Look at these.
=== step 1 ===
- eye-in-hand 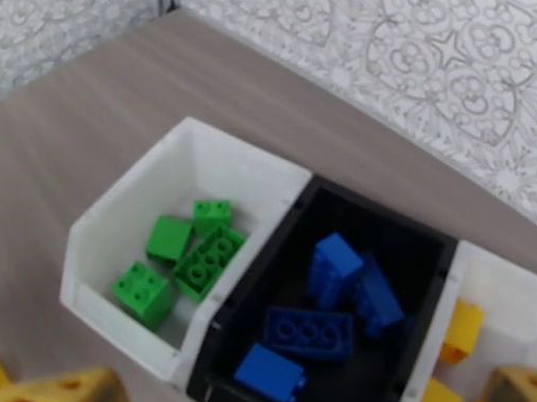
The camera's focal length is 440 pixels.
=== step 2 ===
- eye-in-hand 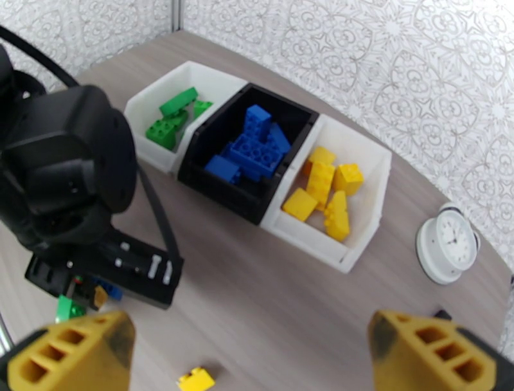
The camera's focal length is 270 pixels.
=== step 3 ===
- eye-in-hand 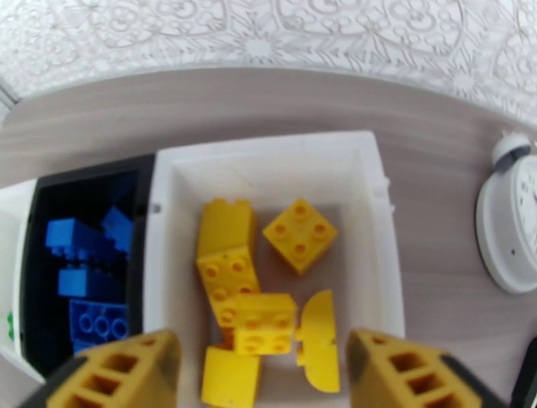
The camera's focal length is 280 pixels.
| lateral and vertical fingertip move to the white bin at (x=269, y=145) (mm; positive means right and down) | [-1, -47] |
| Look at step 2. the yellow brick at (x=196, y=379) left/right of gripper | left |
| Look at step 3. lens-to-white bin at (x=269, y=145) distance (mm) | 144 |
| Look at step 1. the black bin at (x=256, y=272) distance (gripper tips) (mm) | 187 |
